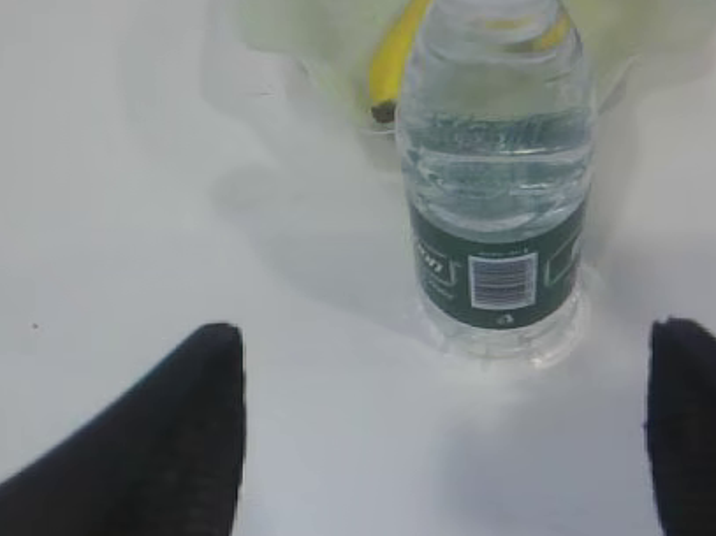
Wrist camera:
| end effector lateral offset to the bottle at pixel (496, 120) | 0.6 inches to the right. |
| the bottle at pixel (496, 120) offset from the jaw tips along pointing direction | 4.5 inches. |
